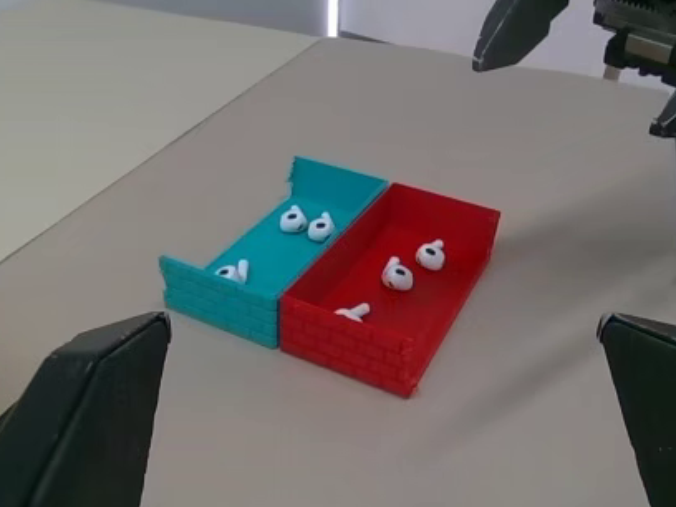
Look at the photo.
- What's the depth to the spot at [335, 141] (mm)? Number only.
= 545
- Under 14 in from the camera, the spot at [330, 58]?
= no
